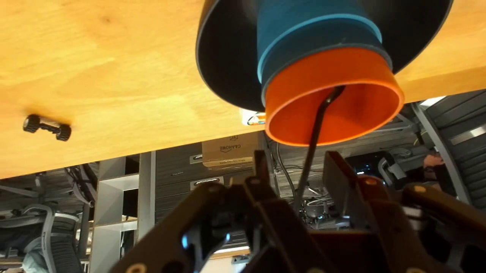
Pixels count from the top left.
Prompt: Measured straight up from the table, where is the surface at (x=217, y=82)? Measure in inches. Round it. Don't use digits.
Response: two inches

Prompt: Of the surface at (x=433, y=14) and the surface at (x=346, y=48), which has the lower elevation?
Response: the surface at (x=433, y=14)

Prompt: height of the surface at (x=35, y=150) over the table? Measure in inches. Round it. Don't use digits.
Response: zero inches

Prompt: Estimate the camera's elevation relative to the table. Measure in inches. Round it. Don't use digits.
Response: eight inches

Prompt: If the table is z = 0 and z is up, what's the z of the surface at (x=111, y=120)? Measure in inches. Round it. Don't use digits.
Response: zero inches

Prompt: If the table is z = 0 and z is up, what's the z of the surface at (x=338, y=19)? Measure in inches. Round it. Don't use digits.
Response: three inches

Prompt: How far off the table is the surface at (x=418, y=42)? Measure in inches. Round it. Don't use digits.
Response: three inches

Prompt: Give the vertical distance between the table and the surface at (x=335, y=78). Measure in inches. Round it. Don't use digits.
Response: five inches

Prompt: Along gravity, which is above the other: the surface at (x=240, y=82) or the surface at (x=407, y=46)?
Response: the surface at (x=407, y=46)

